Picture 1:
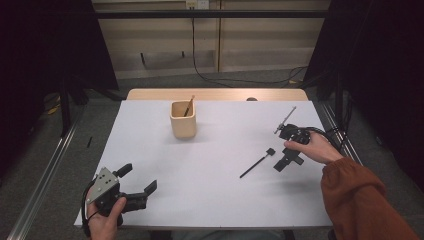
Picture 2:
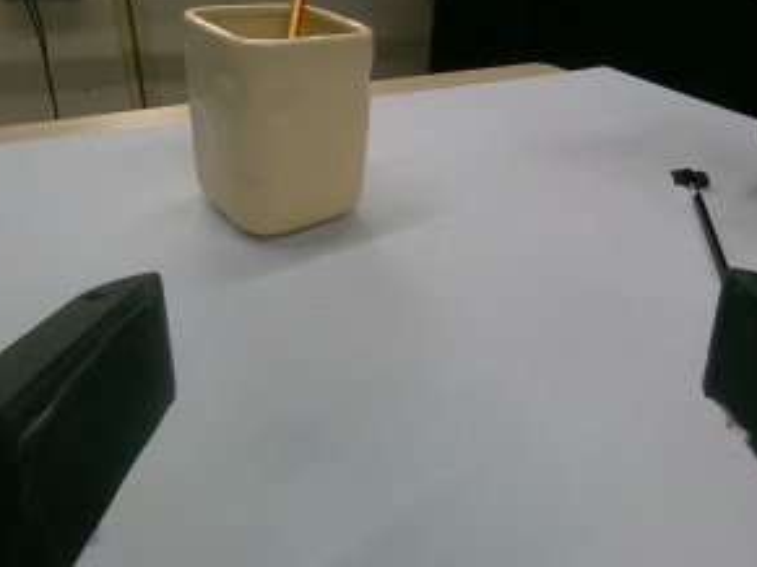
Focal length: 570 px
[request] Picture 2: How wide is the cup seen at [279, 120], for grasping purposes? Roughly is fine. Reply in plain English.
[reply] I'd say 10 cm.
